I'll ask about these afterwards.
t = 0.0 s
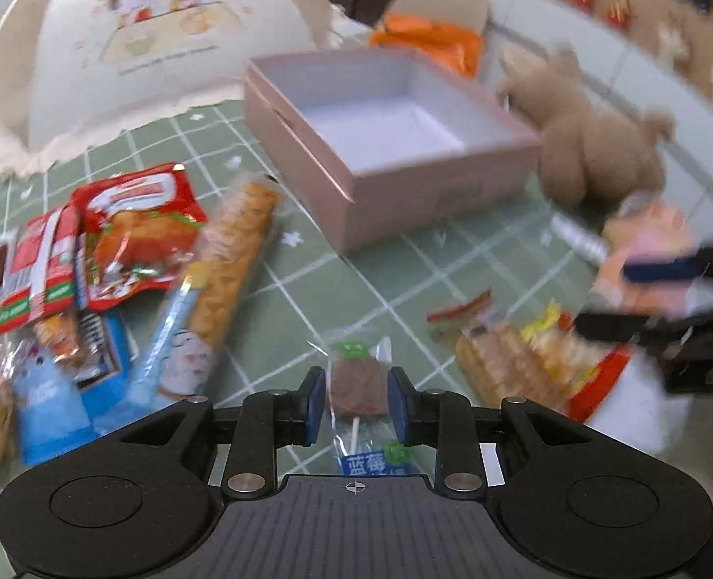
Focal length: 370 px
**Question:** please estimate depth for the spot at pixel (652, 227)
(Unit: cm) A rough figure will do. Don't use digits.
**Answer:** Twenty-five centimetres

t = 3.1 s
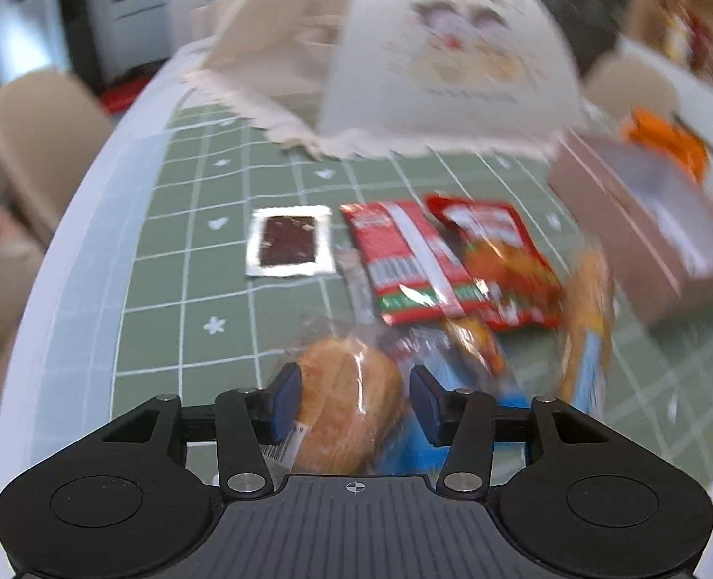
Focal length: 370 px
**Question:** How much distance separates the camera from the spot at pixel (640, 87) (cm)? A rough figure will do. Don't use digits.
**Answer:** Eighty-five centimetres

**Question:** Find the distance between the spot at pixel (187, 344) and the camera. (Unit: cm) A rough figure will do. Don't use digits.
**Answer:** Twenty-one centimetres

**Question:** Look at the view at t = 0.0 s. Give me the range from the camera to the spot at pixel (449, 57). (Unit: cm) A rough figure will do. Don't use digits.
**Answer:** Forty centimetres

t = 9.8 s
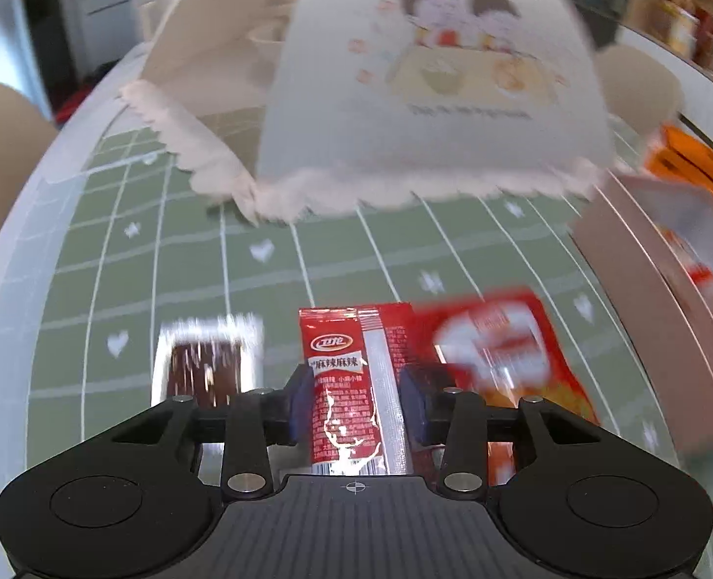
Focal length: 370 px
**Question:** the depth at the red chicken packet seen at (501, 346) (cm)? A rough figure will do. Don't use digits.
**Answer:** Seventeen centimetres

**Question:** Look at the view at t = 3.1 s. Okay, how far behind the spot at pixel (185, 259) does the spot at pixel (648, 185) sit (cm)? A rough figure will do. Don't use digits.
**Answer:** Ten centimetres

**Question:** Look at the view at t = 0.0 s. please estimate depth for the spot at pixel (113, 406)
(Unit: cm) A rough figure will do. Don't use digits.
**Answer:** Fifteen centimetres

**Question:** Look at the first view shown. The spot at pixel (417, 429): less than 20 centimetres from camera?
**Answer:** Yes

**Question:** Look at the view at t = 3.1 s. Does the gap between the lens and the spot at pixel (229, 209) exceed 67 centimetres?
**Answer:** No

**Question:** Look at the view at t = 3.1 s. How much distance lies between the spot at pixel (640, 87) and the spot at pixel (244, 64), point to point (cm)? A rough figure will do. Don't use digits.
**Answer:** One hundred twenty-eight centimetres

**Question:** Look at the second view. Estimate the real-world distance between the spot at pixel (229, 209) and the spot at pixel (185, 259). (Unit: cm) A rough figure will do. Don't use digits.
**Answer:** Six centimetres

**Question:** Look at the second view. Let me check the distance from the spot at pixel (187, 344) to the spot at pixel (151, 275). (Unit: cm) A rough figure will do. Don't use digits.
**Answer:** Seven centimetres

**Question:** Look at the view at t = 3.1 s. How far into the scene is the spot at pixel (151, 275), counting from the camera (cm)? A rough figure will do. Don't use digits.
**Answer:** Twenty-four centimetres

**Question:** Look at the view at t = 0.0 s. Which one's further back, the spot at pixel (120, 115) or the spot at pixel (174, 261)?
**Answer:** The spot at pixel (120, 115)

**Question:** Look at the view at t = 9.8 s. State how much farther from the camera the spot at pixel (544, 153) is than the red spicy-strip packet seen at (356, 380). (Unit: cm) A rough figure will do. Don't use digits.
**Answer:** Fourteen centimetres

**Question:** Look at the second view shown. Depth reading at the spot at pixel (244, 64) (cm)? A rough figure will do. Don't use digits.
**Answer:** Fifty-three centimetres

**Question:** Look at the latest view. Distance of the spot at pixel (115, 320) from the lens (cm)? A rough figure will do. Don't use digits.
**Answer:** Nineteen centimetres

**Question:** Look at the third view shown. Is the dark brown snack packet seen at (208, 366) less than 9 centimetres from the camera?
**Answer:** No

